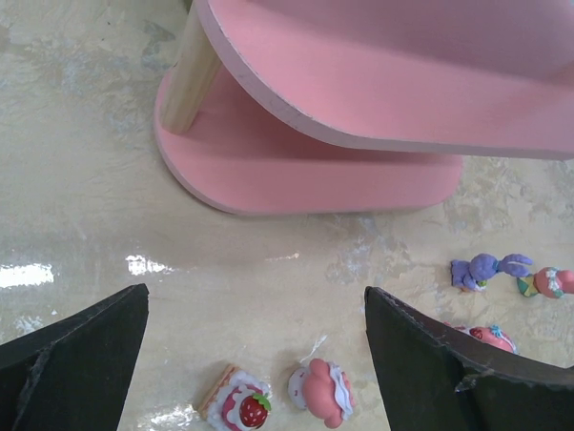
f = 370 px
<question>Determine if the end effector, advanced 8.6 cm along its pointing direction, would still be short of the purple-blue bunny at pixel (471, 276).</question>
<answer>Yes.</answer>
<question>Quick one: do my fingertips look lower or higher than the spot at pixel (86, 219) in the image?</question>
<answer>Lower.</answer>
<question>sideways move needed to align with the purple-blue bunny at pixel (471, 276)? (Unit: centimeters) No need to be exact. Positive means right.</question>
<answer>+25</answer>
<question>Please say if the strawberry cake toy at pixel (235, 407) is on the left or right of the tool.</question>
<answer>left</answer>
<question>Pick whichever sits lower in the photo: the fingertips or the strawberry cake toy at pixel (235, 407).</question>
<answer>The strawberry cake toy at pixel (235, 407).</answer>
